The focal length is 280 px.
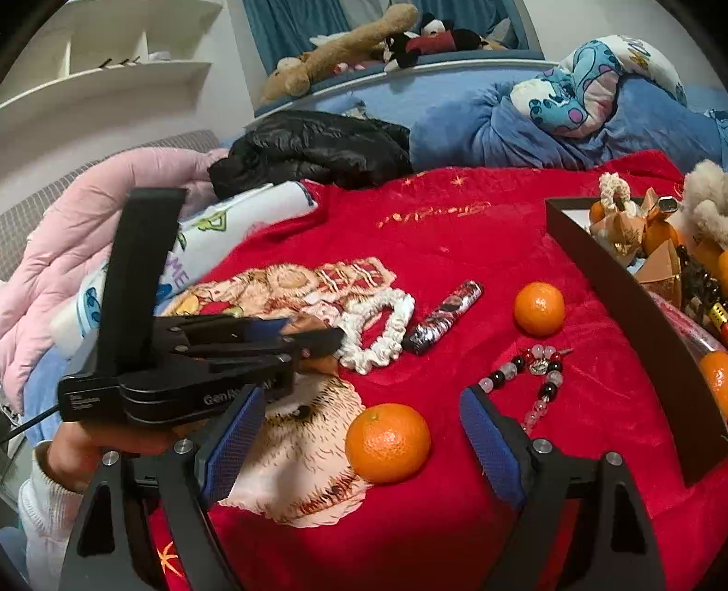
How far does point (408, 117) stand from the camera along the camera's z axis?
1077 millimetres

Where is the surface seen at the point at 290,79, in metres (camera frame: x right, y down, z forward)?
(-0.342, -1.029, 1.025)

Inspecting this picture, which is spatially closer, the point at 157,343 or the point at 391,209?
the point at 157,343

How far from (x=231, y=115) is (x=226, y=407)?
5.746ft

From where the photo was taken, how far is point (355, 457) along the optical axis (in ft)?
0.357

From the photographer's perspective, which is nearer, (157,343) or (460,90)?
(157,343)

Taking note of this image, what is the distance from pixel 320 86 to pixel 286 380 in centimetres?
141.3

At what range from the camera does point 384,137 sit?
30.45 inches

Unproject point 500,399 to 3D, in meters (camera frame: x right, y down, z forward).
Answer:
(0.071, 0.053, 0.128)

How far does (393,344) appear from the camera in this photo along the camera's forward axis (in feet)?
0.605

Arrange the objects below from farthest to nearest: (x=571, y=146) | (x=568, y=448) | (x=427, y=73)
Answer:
(x=427, y=73) > (x=571, y=146) > (x=568, y=448)

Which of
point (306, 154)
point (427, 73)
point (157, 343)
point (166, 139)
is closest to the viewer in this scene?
point (157, 343)

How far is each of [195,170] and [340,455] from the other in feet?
4.009

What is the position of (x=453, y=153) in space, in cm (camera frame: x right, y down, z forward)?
(23.1, -36.9, 64.6)

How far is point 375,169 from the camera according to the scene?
66.2 cm

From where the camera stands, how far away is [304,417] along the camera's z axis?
15.4 centimetres

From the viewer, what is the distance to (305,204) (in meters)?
0.518

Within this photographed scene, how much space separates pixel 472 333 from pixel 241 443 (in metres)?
0.152

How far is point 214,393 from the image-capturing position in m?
0.100

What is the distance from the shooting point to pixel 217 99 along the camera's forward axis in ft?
4.001

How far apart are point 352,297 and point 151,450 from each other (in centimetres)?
19.8

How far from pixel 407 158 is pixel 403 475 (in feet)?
2.808

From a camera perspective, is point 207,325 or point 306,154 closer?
point 207,325
